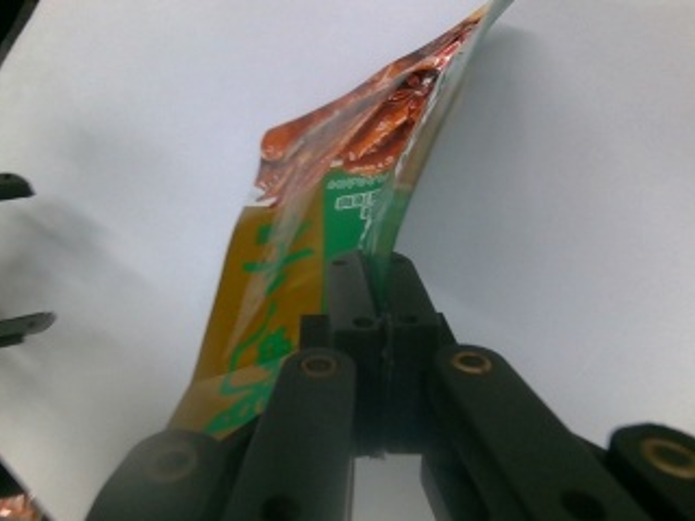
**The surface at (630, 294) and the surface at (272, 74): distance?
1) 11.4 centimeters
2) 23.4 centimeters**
2)

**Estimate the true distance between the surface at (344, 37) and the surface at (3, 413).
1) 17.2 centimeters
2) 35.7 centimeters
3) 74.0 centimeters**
2)

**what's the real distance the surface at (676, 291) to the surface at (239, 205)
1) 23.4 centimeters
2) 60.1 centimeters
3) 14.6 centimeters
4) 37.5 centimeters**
1)

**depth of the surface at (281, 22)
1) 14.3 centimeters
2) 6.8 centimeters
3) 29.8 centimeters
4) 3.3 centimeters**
3)

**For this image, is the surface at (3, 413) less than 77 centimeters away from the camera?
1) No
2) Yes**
2)

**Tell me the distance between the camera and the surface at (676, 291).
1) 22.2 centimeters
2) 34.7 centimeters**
1)

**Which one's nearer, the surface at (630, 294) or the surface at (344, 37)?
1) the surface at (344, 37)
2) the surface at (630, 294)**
2)

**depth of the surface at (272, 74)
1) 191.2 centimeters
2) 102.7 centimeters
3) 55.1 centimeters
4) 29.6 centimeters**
4)

